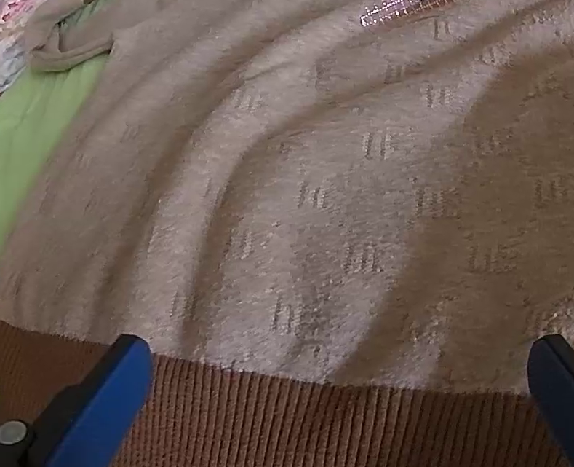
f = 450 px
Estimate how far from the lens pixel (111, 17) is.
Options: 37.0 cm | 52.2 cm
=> 52.2 cm
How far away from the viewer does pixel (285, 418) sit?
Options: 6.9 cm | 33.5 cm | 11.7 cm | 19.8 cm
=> 19.8 cm
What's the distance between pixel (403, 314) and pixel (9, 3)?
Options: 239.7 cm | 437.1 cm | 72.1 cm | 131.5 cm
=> 72.1 cm
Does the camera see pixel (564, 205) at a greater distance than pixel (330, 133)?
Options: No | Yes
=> No
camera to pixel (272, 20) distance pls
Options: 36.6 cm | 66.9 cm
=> 36.6 cm
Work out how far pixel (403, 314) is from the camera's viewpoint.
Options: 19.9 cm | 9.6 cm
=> 19.9 cm
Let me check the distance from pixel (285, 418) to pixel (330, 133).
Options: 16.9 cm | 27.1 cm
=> 16.9 cm
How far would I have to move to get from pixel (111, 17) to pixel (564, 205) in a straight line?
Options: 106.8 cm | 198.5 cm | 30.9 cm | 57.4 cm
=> 57.4 cm
